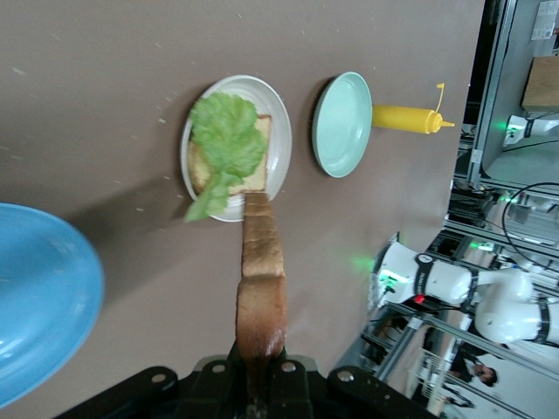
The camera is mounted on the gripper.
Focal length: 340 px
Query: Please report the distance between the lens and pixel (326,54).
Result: ~60.4 centimetres.
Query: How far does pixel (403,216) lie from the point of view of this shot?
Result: ~116.5 centimetres.
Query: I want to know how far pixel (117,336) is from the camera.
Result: ~42.3 centimetres.
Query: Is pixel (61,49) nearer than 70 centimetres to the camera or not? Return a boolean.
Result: True
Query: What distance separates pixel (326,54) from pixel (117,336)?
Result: ~55.6 centimetres.
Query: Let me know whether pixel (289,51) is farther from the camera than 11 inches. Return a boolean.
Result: True
